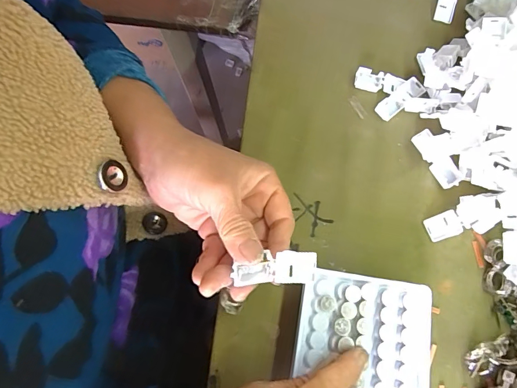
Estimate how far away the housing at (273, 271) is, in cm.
24.9
